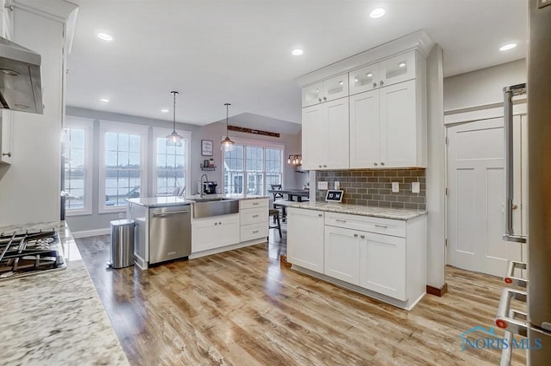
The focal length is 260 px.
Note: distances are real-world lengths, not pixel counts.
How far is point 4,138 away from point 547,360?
9.24 ft

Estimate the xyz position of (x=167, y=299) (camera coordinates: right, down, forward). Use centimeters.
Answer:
(-108, 118, 260)

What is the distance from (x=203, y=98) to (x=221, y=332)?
377 centimetres

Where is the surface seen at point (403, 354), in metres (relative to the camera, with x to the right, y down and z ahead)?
(0.89, 1.19, 1.80)

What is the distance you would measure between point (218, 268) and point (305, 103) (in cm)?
256

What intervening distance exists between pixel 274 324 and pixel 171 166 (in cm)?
532

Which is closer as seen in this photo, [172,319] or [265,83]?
[172,319]

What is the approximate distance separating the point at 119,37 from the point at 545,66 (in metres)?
3.17

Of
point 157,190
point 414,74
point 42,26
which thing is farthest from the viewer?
point 157,190

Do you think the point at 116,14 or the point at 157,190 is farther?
the point at 157,190

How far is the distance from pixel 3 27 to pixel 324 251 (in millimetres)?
3128

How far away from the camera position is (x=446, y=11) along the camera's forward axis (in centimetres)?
215

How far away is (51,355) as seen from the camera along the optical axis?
0.53 meters

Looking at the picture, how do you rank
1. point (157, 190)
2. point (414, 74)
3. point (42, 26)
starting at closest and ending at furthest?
point (42, 26) < point (414, 74) < point (157, 190)

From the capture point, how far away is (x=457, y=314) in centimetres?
232

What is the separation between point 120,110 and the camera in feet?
17.8

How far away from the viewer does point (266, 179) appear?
889cm

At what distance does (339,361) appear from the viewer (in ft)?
5.69

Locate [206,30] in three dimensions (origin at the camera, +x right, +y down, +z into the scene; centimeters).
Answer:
(-65, -144, 245)

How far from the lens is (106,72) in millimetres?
3432

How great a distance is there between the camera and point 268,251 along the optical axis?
4365 mm

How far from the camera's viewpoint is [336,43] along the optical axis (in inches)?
106

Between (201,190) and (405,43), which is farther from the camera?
(201,190)
